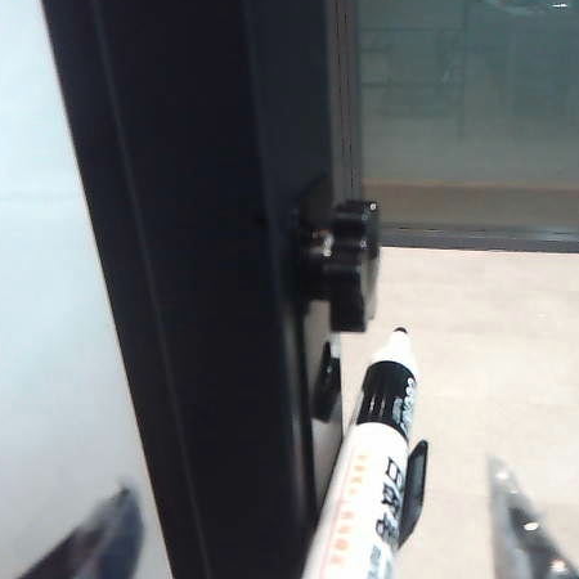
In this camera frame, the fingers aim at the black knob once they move up.
